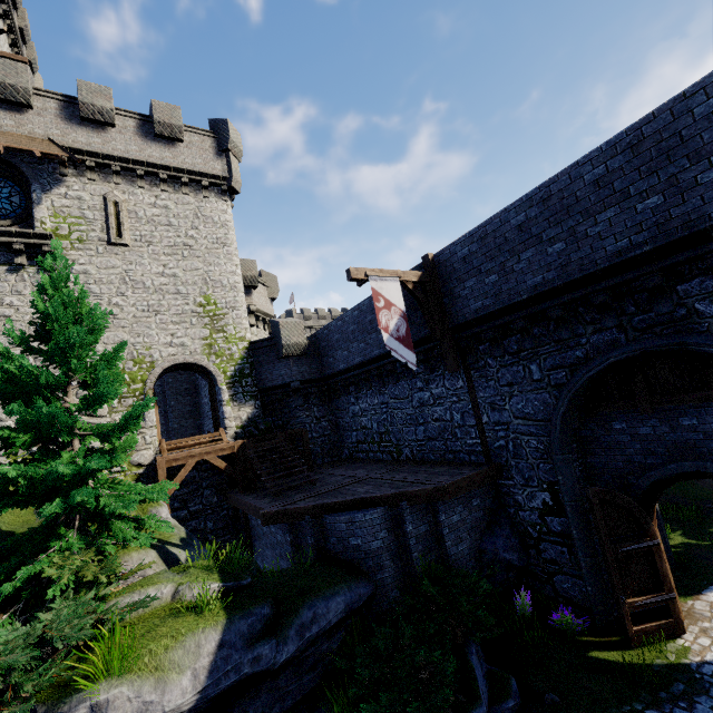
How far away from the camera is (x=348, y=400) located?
18172mm

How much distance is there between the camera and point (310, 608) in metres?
7.31

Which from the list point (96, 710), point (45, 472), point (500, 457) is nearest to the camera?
point (96, 710)

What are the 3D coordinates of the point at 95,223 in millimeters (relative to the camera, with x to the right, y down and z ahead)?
(-11965, -6098, 16328)

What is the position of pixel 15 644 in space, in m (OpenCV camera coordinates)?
(-4.86, 4.10, 5.07)

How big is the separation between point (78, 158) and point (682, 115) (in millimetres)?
20248

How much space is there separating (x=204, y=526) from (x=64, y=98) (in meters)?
20.3

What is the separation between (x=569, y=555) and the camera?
30.9 ft

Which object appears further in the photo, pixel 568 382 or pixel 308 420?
pixel 308 420

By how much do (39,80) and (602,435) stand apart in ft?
153

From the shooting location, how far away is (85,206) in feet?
53.4

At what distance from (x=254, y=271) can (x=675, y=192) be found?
21528mm

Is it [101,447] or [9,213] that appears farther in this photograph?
[9,213]

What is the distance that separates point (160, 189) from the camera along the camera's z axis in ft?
59.4

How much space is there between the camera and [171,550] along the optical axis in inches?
403

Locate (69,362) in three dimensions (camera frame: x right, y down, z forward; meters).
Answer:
(-6.49, 0.14, 8.07)

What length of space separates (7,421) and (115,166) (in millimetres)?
12217

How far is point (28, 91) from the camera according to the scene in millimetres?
15359

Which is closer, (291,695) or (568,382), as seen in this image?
(291,695)

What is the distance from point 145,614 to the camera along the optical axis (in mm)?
6668

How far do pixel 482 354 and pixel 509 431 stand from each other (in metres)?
2.43

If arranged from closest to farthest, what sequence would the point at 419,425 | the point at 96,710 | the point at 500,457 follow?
the point at 96,710 < the point at 500,457 < the point at 419,425

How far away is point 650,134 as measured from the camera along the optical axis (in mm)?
6957
